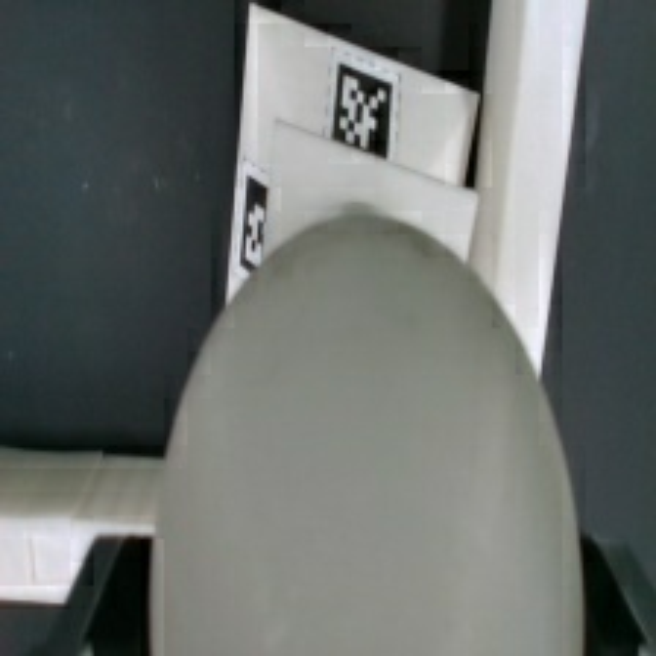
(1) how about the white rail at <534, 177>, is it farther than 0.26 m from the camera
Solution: no
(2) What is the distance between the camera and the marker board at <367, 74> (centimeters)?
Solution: 17.0
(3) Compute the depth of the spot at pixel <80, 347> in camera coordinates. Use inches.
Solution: 7.5
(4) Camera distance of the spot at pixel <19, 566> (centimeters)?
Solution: 17.3
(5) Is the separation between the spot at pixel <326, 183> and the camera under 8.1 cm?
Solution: no
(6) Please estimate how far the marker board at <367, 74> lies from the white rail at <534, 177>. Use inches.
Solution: 2.4
